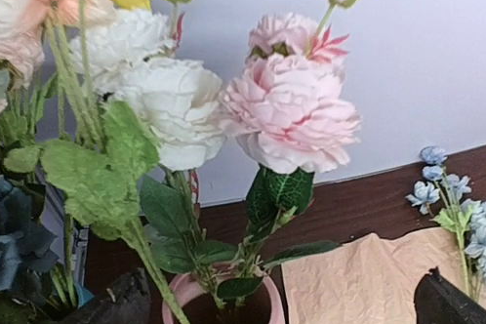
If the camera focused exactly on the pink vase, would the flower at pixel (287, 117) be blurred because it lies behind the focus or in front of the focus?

in front of the focus

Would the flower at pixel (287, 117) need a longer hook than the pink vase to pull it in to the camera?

no

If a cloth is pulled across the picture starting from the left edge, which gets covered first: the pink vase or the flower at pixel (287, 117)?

the pink vase

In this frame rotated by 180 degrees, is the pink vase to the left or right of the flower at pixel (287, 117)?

right

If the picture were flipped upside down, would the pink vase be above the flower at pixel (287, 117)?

yes

